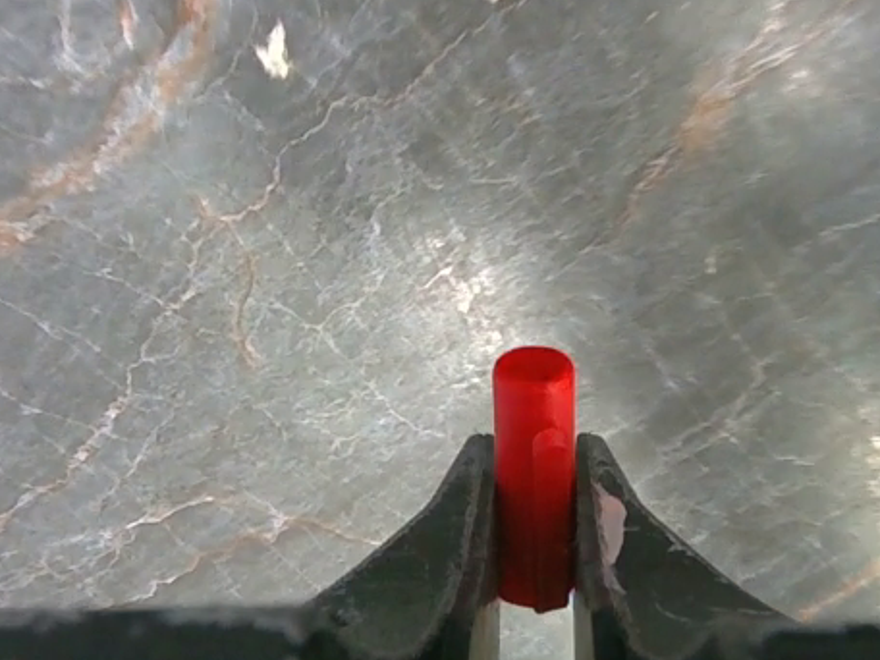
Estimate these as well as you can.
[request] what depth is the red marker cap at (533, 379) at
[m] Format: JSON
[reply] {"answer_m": 0.104}
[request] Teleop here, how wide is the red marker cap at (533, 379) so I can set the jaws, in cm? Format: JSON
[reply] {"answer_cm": 1.1}
